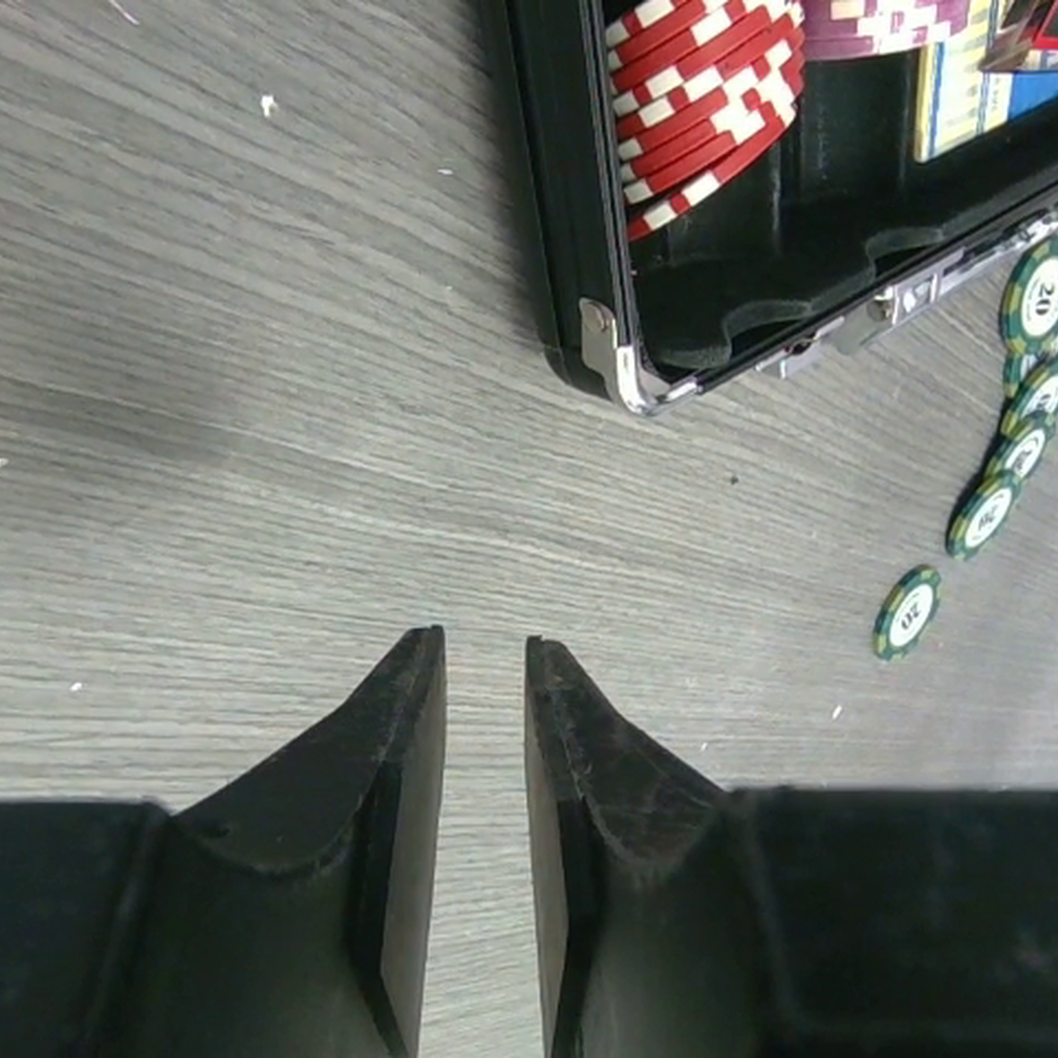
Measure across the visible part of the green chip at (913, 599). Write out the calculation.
True size ≈ 3.9 cm
Edges: (883, 657), (931, 567)
Apparent size = sqrt((931 - 883)^2 + (657 - 567)^2) = 102 px
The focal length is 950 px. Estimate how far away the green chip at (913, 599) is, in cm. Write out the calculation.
Distance = focal length * true size / apparent size = 950 * 3.9 / 102 = 36.3 cm
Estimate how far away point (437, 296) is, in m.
0.188
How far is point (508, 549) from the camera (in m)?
0.227
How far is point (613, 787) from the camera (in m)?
0.083
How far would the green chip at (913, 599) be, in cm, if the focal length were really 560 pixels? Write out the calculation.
Distance = focal length * true size / apparent size = 560 * 3.9 / 102 = 21.4 cm
